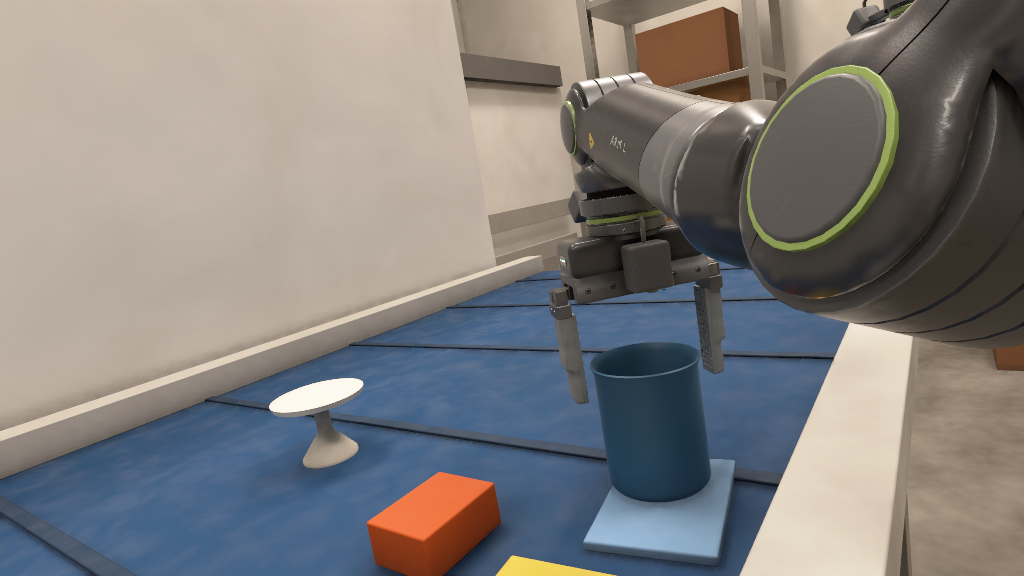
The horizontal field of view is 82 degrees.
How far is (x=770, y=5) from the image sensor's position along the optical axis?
3.561 m

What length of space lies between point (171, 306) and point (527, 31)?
4.401 meters

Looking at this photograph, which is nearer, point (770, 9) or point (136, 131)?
point (136, 131)

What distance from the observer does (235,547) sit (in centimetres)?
49.4

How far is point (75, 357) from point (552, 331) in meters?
0.760

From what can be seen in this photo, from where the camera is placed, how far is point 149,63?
3.325 ft

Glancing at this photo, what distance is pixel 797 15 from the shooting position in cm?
370.6

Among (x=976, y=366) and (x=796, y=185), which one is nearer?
(x=796, y=185)

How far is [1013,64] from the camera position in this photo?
5.56 inches

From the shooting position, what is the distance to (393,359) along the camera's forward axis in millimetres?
1035

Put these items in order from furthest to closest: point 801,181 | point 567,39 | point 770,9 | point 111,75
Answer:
point 567,39 > point 770,9 > point 111,75 > point 801,181

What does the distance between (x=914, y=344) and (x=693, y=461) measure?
319mm

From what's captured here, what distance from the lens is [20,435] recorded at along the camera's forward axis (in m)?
0.775

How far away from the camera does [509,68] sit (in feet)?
10.641

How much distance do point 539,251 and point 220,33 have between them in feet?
7.761

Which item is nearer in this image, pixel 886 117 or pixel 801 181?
pixel 886 117

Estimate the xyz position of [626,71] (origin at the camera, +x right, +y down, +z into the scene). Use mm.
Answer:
(859, -1625, 4414)

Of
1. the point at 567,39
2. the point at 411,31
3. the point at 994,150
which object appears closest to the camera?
the point at 994,150

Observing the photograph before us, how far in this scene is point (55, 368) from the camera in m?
0.890

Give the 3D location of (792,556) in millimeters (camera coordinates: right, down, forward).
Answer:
(141, 135, 296)

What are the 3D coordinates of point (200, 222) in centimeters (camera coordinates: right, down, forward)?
(-56.8, -11.9, 107.2)

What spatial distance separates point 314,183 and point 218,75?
27.0 centimetres

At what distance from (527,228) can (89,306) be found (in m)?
2.621
